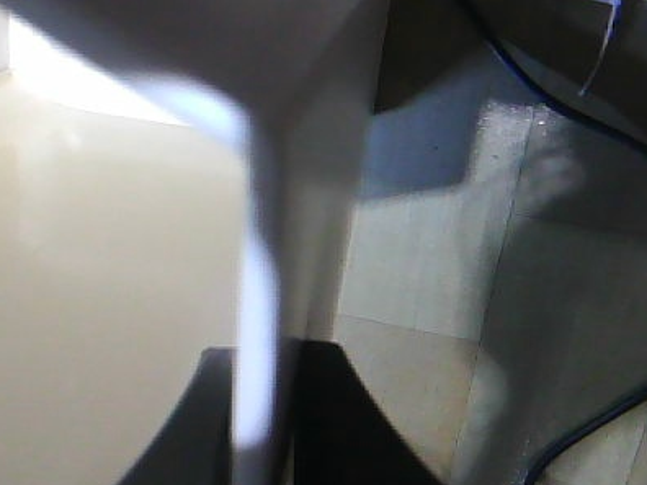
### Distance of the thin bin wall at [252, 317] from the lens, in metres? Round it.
0.09m

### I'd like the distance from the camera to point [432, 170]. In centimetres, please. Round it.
58cm

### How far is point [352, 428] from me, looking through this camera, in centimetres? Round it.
10cm

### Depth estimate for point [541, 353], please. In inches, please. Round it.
24in

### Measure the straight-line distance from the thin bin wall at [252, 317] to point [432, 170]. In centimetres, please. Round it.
49cm

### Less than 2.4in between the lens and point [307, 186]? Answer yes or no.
no

